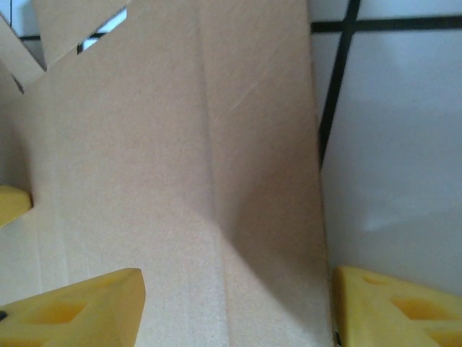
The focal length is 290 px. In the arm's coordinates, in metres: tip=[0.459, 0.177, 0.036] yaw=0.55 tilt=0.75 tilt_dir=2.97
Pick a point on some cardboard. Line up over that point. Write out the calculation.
Cardboard: at (167, 146)
Where the gripper would land: (262, 268)
Gap right in the image: about -0.055 m
Gap up in the image: about 0.050 m
Image right, in the arm's axes = (cos(yaw), sin(yaw)) = (cos(0.55), sin(0.55)) = (0.853, 0.523)
Image up, in the arm's axes = (-sin(yaw), cos(yaw)) = (-0.523, 0.853)
Move = gap right * image right + gap up * image up = -0.055 * (0.853, 0.523) + 0.050 * (-0.523, 0.853) = (-0.073, 0.014) m
Goal = tip + move = (0.459, 0.177) + (-0.073, 0.014) = (0.386, 0.191) m
Distance to move = sqrt((-0.073)^2 + 0.014^2) = 0.074 m
Lined up before moving (within 0.02 m)? 0.074 >= 0.02, so no
